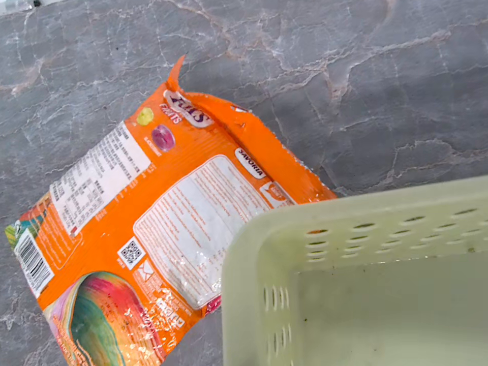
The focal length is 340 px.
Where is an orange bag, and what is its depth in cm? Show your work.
Location: (121, 242)
Edges: (52, 330), (261, 122)
Span in the image = √((261 - 52)² + (330 - 122)²) = 295 px
Actual span ≈ 15.5 cm
Distance from the camera = focal length · actual span / span in the image = 340 · 15.5 / 295 = 17.9 cm
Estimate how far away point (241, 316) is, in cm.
9.7
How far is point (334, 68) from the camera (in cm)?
21.0
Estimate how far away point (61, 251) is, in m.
0.192
